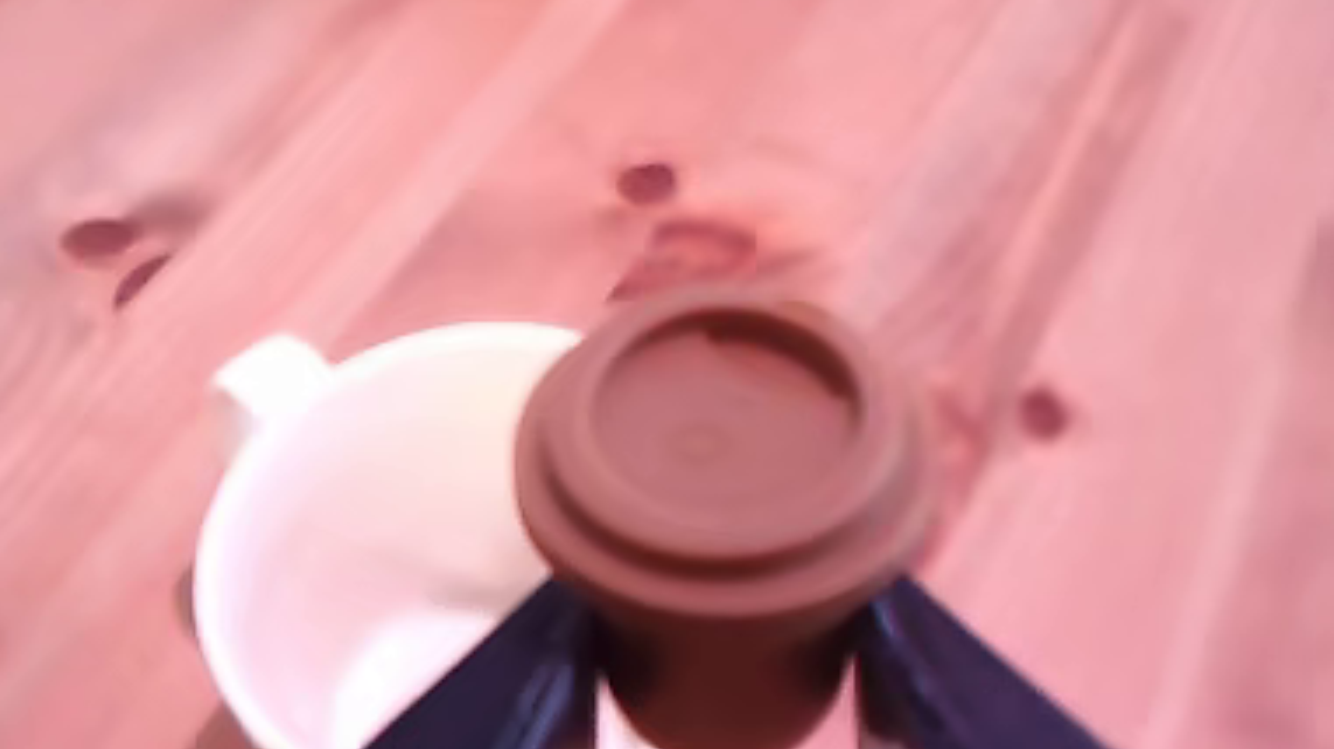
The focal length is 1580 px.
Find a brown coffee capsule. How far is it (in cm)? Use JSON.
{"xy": [726, 481], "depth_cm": 11.1}
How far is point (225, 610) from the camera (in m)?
0.226
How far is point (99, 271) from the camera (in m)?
0.360
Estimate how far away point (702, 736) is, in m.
0.125
